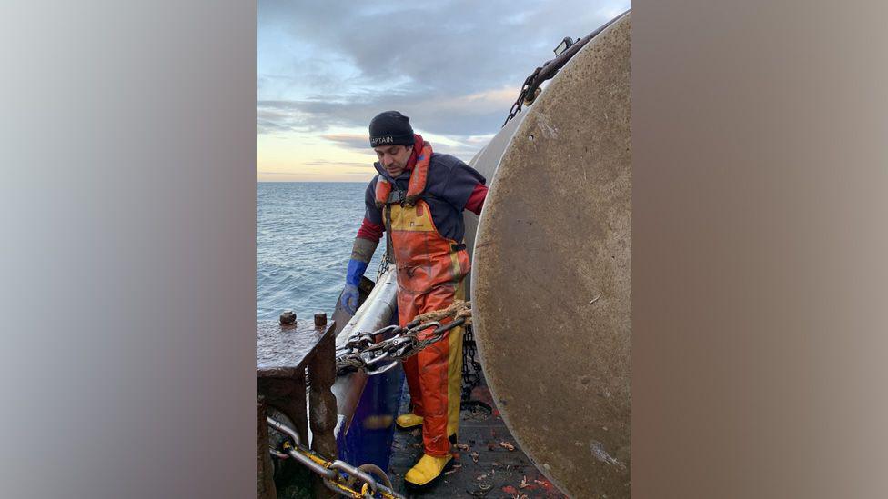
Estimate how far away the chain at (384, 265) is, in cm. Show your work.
Endpoints: (387, 249), (378, 280)
Physical size ≈ 32.5 cm
Size in pixels = sqrt((387 - 378)^2 + (280 - 249)^2) = 32 px
Focal length ≈ 550 px
Distance = focal length * physical size / size in pixels = 550 * 32.5 / 32 = 558.6 cm
